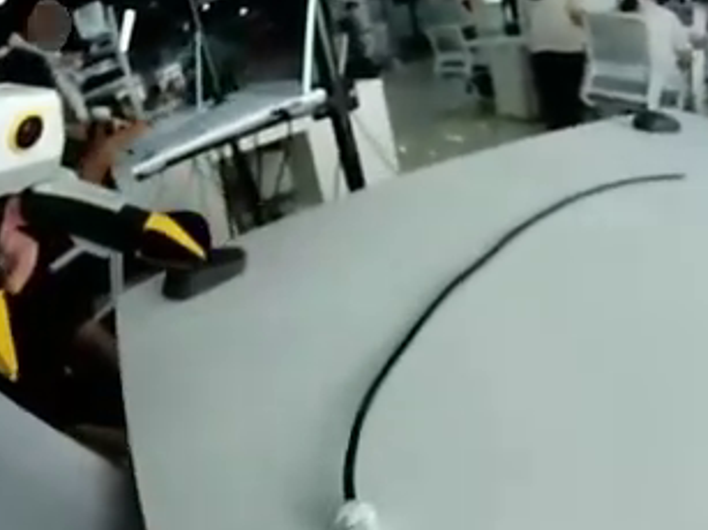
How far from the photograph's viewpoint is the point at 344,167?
0.840 m

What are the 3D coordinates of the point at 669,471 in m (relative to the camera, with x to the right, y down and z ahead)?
(0.172, 0.104, 0.207)

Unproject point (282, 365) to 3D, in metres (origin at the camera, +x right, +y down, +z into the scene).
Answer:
(-0.055, 0.076, 0.369)

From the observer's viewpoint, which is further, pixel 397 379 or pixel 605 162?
pixel 605 162

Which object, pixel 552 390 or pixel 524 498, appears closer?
pixel 524 498

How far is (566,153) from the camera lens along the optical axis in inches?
28.07

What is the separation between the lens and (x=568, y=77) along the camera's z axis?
3087 millimetres

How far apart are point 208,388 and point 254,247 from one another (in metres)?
0.259

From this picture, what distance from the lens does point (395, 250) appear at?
0.504m

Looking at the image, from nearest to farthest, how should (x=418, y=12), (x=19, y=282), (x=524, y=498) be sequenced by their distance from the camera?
(x=524, y=498) → (x=19, y=282) → (x=418, y=12)

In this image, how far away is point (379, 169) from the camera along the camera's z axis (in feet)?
6.872

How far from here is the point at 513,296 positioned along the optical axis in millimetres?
387

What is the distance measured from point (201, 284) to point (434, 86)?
4.705 meters

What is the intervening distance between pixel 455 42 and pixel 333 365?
460.2 cm

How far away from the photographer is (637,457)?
0.727 ft

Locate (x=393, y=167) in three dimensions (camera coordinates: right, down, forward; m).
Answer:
(0.169, -0.436, 2.129)

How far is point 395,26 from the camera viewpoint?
4.801m

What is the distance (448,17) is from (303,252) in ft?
16.570

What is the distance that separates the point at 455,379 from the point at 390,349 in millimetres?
60

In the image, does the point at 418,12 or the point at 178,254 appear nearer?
the point at 178,254

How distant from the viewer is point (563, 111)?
10.563ft

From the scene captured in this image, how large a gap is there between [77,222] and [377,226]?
352mm

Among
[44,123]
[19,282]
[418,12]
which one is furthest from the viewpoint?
[418,12]
